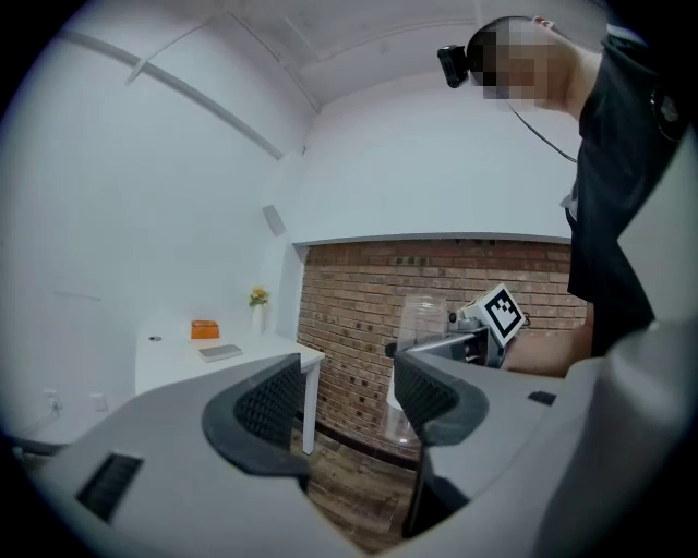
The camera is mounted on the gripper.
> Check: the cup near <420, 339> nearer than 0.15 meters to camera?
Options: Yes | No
No
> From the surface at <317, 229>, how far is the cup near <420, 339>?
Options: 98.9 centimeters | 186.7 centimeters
98.9 centimeters
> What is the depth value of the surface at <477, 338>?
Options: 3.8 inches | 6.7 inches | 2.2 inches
6.7 inches
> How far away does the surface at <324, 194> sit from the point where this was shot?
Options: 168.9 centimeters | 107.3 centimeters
107.3 centimeters
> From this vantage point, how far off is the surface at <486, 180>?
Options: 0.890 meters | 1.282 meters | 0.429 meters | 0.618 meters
0.618 meters
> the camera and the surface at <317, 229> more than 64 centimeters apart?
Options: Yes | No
Yes
